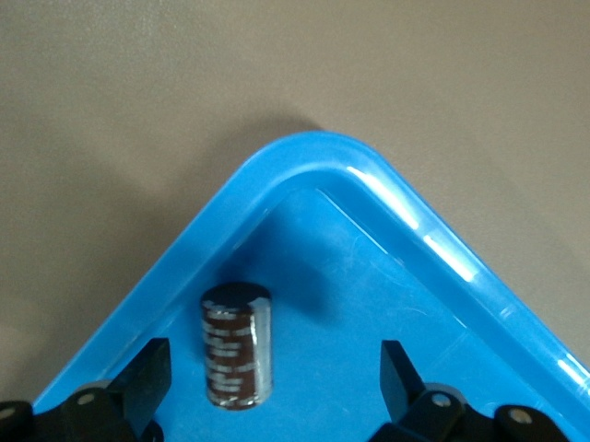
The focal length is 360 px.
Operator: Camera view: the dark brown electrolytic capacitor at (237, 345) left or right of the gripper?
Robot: I'd say left.
